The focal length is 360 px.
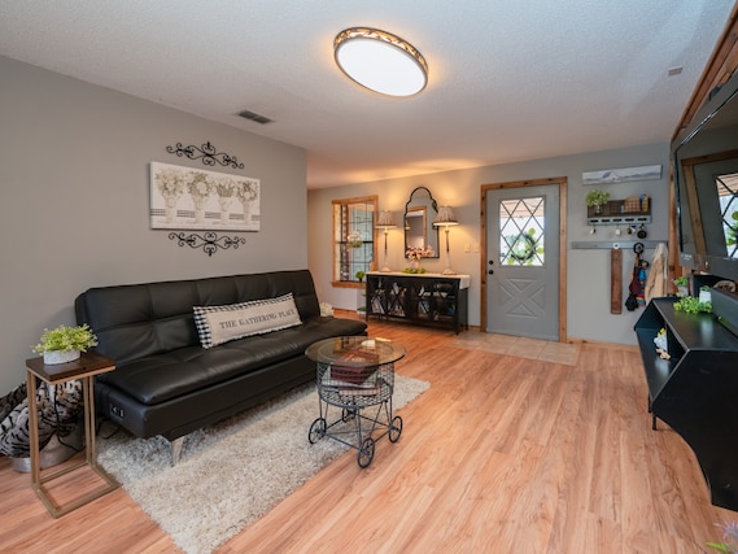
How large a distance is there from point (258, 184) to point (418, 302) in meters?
2.82

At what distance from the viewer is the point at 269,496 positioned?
5.75 feet

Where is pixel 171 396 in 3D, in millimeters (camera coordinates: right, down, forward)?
(-1082, 654, 1969)

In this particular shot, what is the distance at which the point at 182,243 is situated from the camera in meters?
3.02

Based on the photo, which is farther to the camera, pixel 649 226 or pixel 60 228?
pixel 649 226

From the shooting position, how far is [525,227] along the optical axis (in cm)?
480

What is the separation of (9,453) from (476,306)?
4.81m

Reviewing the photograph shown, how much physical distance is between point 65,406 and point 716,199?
322 centimetres

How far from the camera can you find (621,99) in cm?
283

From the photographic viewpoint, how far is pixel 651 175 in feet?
13.3

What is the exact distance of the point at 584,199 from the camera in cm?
442

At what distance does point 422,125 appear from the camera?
335cm

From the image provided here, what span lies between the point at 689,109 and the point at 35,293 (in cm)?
491

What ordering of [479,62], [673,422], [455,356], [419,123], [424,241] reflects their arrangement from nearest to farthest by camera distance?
[673,422]
[479,62]
[419,123]
[455,356]
[424,241]

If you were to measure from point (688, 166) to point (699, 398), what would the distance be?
1.27 metres

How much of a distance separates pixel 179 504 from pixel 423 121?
3206mm

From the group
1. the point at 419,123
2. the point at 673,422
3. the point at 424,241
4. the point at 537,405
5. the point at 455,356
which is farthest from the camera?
the point at 424,241

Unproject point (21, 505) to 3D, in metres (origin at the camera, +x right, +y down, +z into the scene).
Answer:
(-1.66, 1.09, 1.69)

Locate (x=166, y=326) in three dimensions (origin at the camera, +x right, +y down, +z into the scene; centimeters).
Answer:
(-148, 36, 262)

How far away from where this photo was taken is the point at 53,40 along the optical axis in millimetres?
1968

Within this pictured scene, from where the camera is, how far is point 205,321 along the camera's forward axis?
271cm

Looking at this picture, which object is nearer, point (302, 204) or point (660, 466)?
point (660, 466)

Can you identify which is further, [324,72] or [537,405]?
[537,405]
